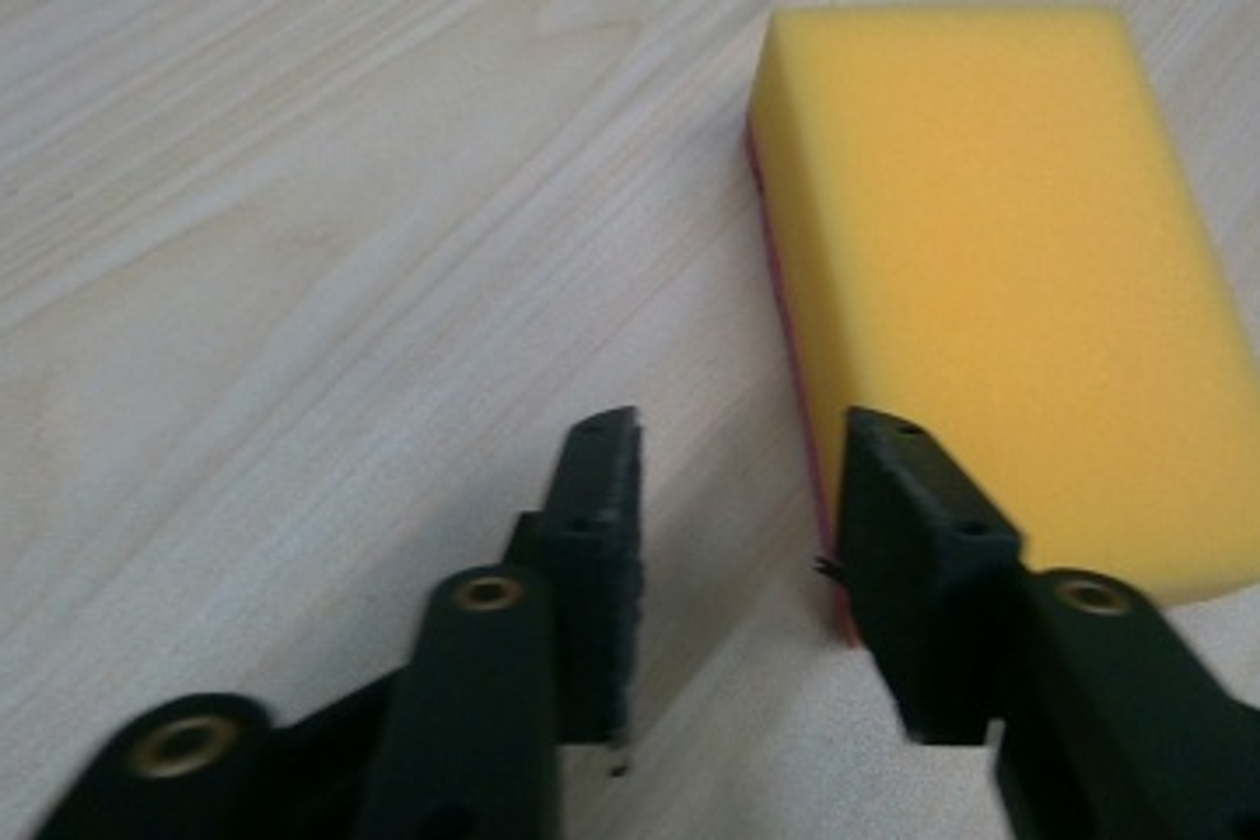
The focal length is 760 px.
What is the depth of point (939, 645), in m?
0.075
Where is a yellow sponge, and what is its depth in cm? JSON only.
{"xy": [1006, 299], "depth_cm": 12.2}
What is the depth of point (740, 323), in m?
0.147
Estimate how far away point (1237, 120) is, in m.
0.182
